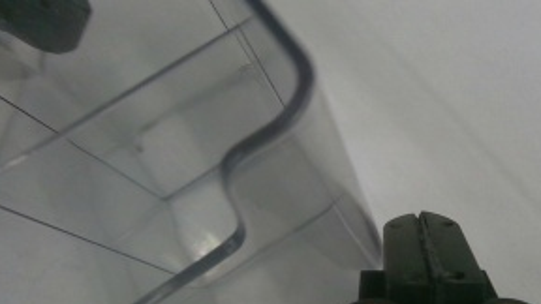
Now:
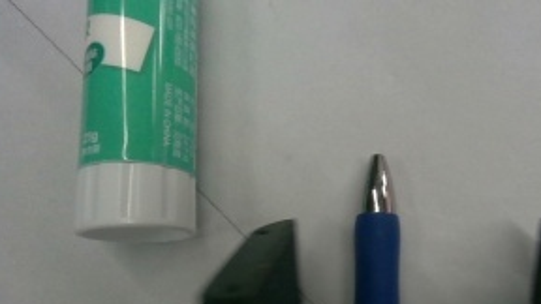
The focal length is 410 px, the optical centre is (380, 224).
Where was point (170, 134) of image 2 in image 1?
out of view
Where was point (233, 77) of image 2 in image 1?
out of view
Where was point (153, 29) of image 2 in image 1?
out of view
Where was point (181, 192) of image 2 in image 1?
out of view
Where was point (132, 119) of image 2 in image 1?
out of view
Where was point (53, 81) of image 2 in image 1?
out of view
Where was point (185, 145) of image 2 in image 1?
out of view
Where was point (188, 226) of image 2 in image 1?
out of view
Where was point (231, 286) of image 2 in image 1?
on the gripper
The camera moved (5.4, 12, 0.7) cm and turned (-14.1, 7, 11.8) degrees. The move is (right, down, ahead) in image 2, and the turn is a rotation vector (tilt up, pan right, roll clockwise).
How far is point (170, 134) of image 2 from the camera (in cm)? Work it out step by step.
Same point in image 1: out of view, so can't triangulate
Depth ~ 9.4 cm
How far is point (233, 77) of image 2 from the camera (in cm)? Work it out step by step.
Same point in image 1: out of view, so can't triangulate
Depth ~ 11.8 cm
